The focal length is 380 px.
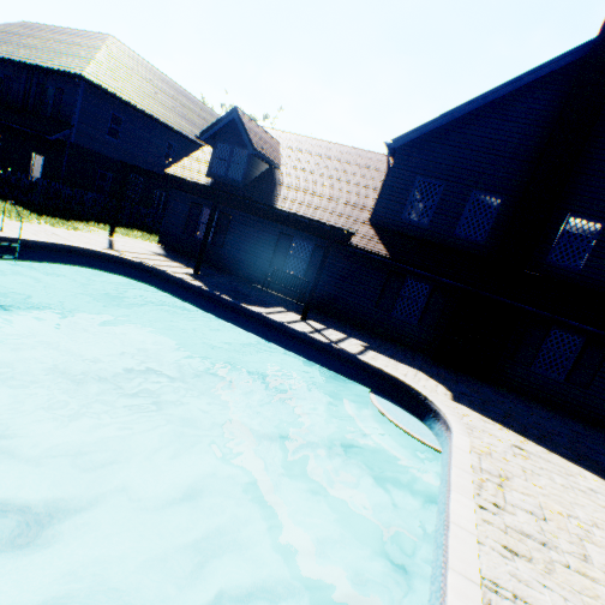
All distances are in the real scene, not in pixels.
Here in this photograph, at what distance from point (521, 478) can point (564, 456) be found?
285cm

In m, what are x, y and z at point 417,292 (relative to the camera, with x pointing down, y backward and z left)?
(-0.34, -15.26, -4.37)

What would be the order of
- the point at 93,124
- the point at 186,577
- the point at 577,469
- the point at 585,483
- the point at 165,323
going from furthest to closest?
the point at 93,124 → the point at 165,323 → the point at 577,469 → the point at 585,483 → the point at 186,577

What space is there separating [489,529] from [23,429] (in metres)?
7.99

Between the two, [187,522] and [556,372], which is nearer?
[187,522]

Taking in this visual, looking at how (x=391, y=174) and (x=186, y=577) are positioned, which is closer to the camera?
(x=186, y=577)

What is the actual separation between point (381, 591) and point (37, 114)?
2817 centimetres

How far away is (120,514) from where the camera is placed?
5885 millimetres

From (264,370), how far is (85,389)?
4997 mm

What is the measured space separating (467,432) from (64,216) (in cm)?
1916

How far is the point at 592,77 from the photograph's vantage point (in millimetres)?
12563

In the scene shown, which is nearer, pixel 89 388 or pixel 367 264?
pixel 89 388

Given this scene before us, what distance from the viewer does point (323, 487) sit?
24.1ft

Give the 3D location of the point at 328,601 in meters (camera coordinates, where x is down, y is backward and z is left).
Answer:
(4.46, -5.48, -0.37)

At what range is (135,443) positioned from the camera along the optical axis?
7.70 metres

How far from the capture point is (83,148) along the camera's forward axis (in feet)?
73.0

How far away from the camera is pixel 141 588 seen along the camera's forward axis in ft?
15.9

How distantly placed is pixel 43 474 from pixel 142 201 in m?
24.8

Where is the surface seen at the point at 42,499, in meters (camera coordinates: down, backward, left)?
(3.11, -5.61, 4.10)

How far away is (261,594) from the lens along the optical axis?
544 centimetres

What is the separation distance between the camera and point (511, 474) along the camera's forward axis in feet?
21.8

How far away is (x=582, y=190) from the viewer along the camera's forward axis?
13.2 metres

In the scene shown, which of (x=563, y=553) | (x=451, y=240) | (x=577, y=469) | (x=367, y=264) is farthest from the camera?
(x=367, y=264)
